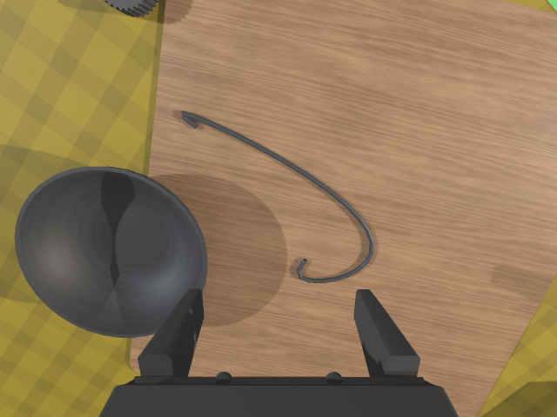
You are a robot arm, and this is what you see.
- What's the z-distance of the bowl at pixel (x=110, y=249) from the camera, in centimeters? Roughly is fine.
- The bowl at pixel (x=110, y=249) sits about 31 centimeters away.
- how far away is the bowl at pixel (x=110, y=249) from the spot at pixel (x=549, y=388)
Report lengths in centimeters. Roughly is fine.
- Close to 48 centimeters.
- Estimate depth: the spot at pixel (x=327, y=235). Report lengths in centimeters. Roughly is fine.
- Somewhere near 31 centimeters.
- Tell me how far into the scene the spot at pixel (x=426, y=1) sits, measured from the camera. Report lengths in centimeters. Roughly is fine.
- Estimated at 24 centimeters.
